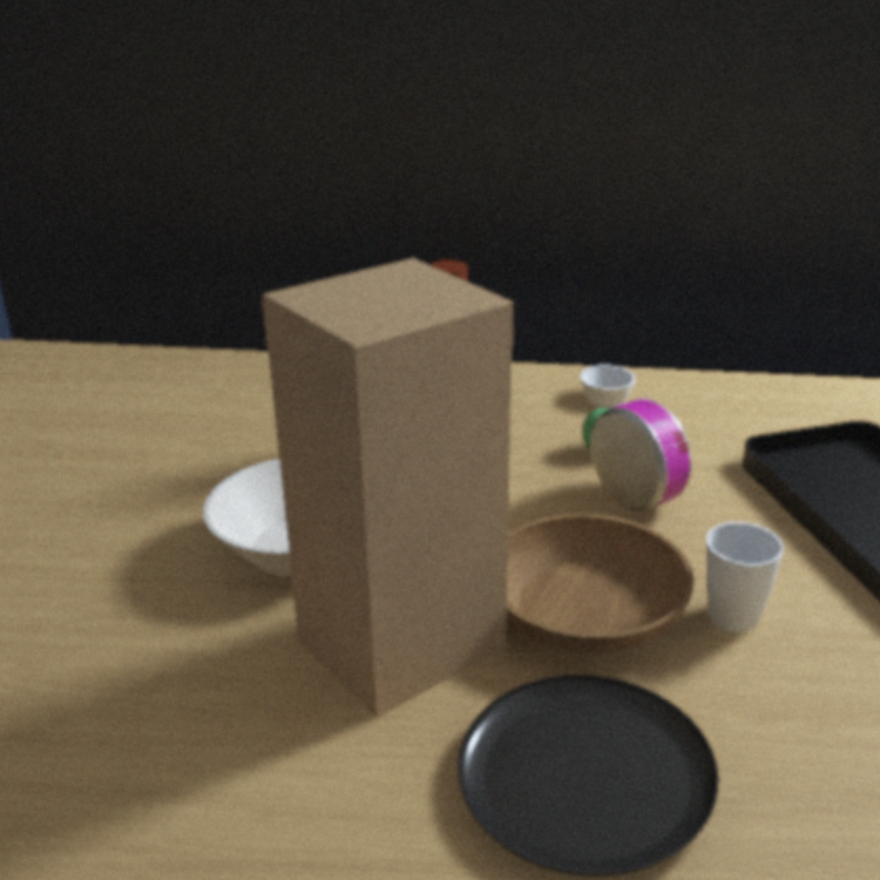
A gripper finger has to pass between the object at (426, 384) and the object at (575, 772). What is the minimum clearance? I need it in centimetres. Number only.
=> 4
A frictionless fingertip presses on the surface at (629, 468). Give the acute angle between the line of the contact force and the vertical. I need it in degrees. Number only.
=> 90
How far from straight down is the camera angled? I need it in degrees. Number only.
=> 61
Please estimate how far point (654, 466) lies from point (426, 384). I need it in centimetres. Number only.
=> 28
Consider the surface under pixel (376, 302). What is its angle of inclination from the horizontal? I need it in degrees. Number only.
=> 0
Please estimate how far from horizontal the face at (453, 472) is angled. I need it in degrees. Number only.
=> 90
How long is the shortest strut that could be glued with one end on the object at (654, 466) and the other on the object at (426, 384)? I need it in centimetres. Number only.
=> 18
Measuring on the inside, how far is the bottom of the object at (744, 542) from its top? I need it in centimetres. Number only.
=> 6
